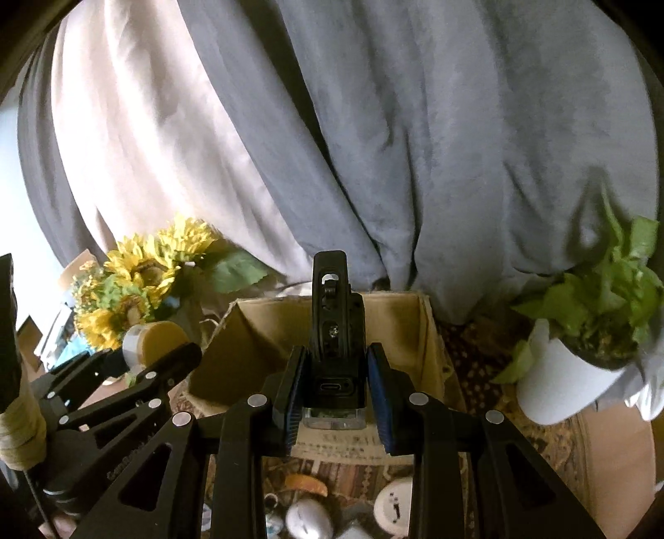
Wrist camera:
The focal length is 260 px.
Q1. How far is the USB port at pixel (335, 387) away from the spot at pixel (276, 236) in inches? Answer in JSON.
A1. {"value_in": 13.4}

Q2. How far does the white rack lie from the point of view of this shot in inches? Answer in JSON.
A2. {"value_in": null}

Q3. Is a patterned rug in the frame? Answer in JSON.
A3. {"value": true}

